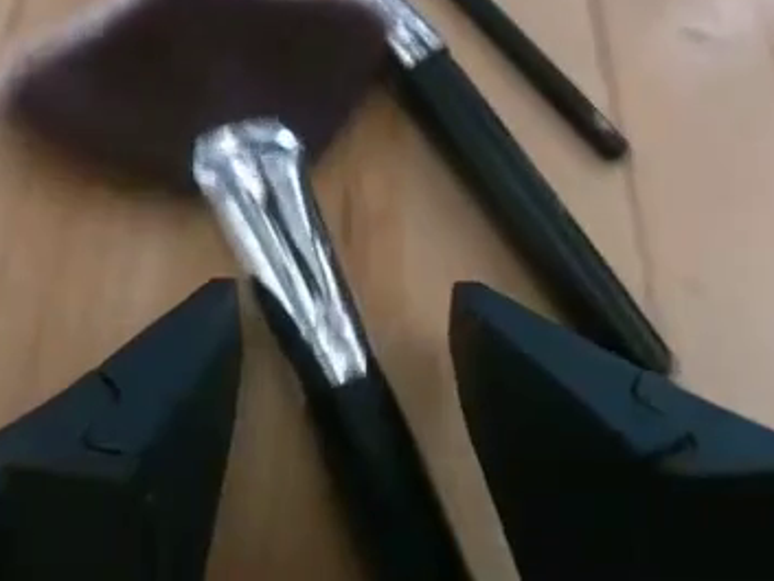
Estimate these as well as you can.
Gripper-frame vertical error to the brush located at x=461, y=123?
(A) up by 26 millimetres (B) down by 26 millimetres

(A) up by 26 millimetres

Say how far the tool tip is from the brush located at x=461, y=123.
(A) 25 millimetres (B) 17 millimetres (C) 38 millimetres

(C) 38 millimetres

